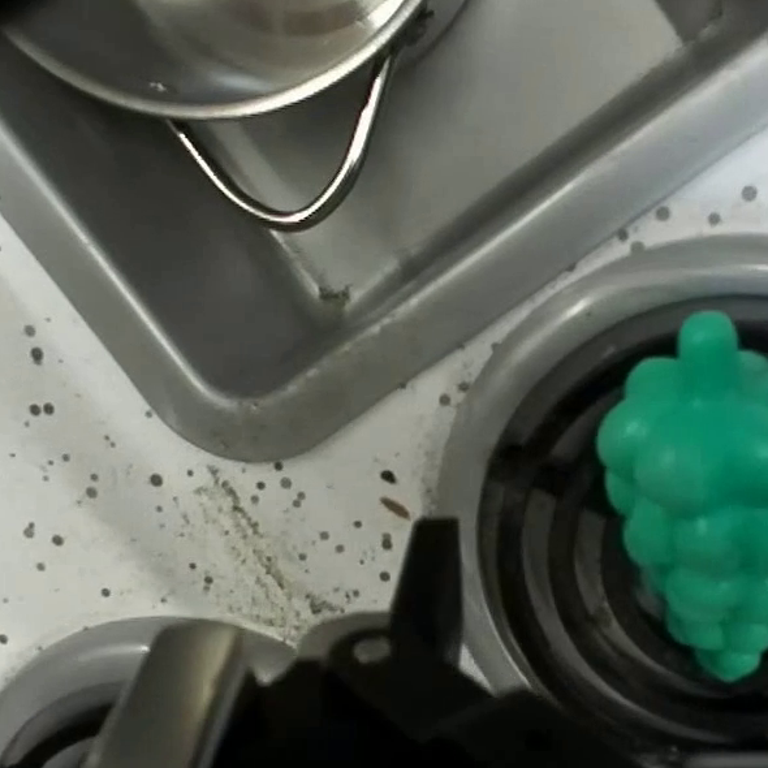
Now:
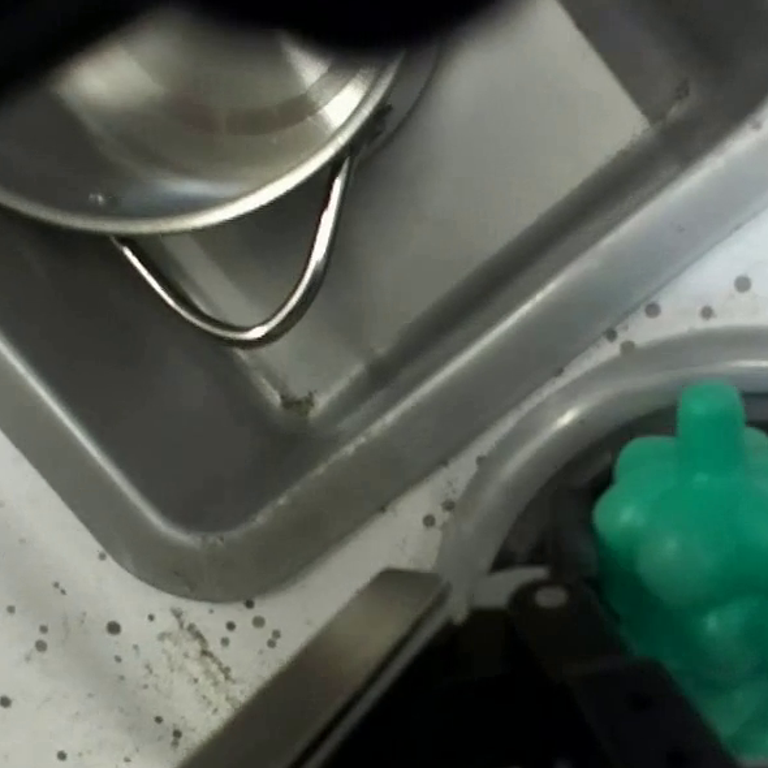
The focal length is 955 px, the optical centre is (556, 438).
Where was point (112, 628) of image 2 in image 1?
[155, 480]
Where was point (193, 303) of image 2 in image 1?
[238, 187]
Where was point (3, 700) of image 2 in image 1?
[56, 539]
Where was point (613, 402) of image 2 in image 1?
[621, 297]
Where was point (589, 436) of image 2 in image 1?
[595, 327]
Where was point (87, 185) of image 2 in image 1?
[149, 73]
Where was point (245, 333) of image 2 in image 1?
[284, 218]
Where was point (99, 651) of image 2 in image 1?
[143, 500]
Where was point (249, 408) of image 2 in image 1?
[284, 286]
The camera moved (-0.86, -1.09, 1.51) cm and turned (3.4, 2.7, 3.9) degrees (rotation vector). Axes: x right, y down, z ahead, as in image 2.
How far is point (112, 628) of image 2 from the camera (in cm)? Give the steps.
Match in image 1: (155, 480)
Lens distortion: small
Without the rotation = (155, 480) rotated by (-3.4, -2.7, -3.9) degrees = (105, 568)
Disparity in y = 568 - 628 = -60 px
Pixels from centre = 568 - 438 = 130 px
Depth = (focal length * move down - pixels from centre * move ahead) / disparity = (955 * (-1.09) - 130 * 1.51) / (-60) = (-1040.95 - 196.3) / (-60) = -1237.25 / (-60) = 20.6 cm
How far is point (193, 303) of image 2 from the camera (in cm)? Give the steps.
Match in image 1: (238, 187)
Lens distortion: small
Without the rotation = (238, 187) rotated by (-3.4, -2.7, -3.9) degrees = (177, 267)
Disparity in y = 267 - 303 = -36 px
Pixels from centre = 267 - 438 = -171 px
Depth = (focal length * move down - pixels from centre * move ahead) / disparity = (955 * (-1.09) - (-171) * 1.51) / (-36) = (-1040.95 - (-258.21)) / (-36) = -782.74 / (-36) = 21.7 cm
